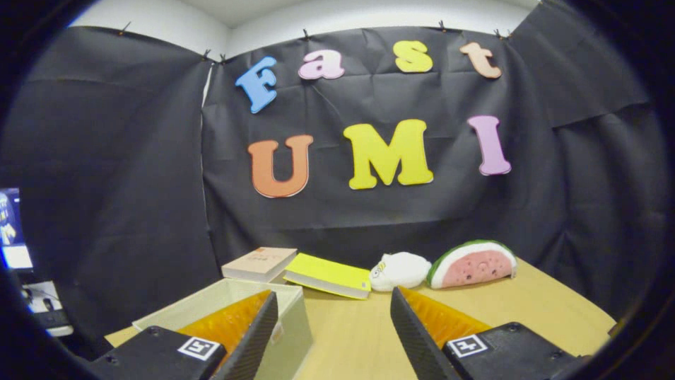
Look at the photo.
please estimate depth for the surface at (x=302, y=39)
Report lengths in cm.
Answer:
91.8 cm
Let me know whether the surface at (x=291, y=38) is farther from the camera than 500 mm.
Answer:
yes
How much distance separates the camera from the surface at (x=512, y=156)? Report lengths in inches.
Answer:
28.6 in
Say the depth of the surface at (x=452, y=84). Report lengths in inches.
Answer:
30.1 in
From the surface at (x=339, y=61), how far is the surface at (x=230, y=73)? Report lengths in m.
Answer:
0.619 m
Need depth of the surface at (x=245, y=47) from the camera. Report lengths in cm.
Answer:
104.0 cm
